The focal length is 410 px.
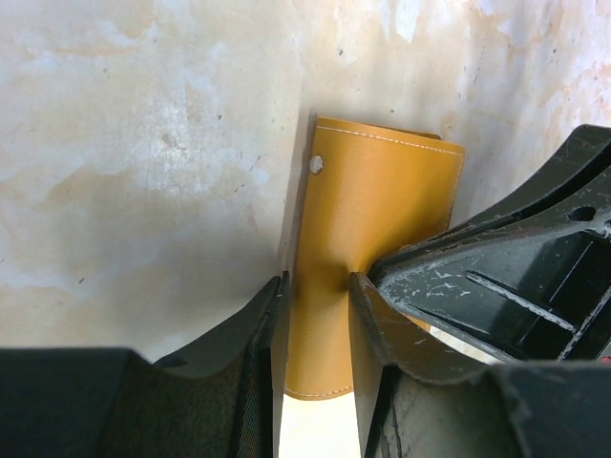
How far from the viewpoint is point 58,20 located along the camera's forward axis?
0.092m

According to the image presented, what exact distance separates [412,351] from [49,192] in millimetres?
91

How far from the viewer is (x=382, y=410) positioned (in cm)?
6.9

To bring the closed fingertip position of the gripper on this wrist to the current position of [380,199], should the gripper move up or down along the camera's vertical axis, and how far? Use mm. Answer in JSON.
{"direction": "up", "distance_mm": 30}

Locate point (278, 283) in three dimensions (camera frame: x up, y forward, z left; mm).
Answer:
(-17, 131, 8)

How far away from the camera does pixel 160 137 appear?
0.370 feet

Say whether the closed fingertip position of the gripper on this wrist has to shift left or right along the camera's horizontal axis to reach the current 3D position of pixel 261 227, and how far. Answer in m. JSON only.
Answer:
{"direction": "left", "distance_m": 0.019}

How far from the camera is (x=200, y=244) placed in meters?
0.129

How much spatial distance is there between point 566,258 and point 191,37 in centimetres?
15.5

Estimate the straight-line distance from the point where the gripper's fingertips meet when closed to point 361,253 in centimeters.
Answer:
2.0

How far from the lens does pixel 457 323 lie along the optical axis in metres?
0.163

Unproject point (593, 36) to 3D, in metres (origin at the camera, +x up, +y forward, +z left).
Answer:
(0.129, 0.269, -0.193)

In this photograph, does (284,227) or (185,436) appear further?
(284,227)

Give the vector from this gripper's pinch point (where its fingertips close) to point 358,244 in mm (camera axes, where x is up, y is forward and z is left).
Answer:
(14, 2, -16)

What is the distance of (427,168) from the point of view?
163 mm

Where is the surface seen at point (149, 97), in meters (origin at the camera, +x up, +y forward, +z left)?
(0.034, 0.108, 0.041)

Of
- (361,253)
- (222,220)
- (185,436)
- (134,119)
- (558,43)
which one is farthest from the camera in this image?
(558,43)

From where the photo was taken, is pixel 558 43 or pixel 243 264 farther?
pixel 558 43

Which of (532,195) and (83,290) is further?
(532,195)

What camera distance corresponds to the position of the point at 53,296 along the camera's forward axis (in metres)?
0.107

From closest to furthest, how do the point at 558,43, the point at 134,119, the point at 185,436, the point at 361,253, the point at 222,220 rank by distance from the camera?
the point at 185,436 → the point at 134,119 → the point at 222,220 → the point at 361,253 → the point at 558,43

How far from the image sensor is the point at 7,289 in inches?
3.94

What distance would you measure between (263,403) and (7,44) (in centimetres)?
9.3

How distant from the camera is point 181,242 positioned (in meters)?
0.125

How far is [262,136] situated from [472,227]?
0.299ft

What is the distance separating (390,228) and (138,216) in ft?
0.298

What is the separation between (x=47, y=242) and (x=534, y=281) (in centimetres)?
16.6
